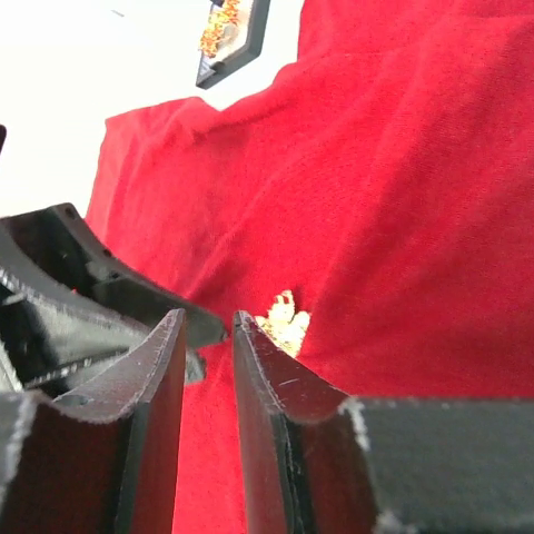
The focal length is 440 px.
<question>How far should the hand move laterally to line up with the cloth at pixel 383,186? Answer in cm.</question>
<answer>Right 6.3 cm</answer>
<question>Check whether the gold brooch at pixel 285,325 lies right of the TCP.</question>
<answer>Yes</answer>
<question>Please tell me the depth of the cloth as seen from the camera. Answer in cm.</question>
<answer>Approx. 15.7 cm</answer>
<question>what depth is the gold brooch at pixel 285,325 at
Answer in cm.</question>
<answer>Approx. 19.2 cm</answer>
